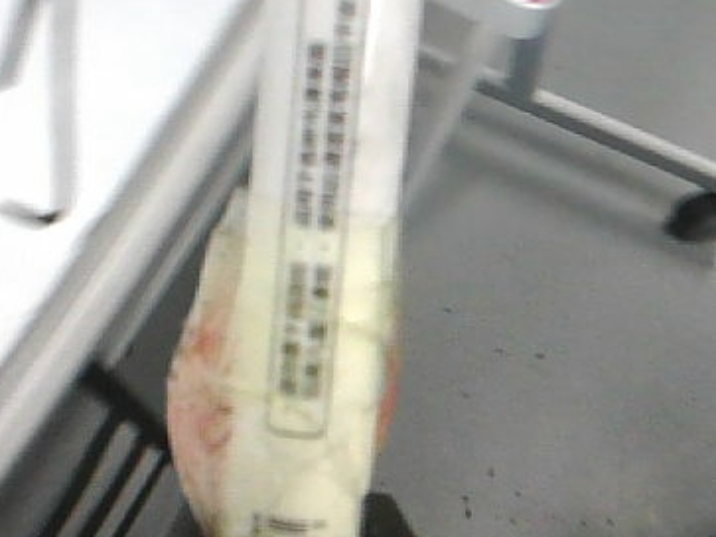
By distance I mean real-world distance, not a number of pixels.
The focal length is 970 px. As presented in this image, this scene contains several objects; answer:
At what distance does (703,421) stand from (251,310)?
106.4 cm

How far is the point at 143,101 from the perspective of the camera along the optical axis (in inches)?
10.38

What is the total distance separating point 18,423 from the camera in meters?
0.247

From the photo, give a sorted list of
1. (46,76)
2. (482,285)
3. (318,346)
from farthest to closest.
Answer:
(482,285) → (46,76) → (318,346)

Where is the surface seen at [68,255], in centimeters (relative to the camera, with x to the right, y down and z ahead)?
(-7.7, -0.3, 25.4)

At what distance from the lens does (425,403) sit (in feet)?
3.577

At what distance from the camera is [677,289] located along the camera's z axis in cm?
114.2

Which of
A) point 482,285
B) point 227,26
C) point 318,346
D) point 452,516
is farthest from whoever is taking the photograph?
point 482,285

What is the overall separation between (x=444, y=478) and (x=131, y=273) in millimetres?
834

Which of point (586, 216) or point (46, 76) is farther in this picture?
point (586, 216)

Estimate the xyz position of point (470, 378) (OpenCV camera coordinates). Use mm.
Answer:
(126, 123, 1103)

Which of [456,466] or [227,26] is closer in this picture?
[227,26]

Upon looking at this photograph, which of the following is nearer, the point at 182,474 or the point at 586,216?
the point at 182,474

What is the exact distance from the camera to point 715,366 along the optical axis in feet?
3.616

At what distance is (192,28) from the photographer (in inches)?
10.73

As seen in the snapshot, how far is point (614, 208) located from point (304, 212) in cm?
113.9

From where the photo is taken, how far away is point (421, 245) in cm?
117.3

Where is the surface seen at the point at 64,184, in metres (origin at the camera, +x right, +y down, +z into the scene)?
(-0.077, -0.022, 0.250)

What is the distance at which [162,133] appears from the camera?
270mm

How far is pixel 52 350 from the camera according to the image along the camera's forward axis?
9.90 inches

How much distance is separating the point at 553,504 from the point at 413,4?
3.303ft
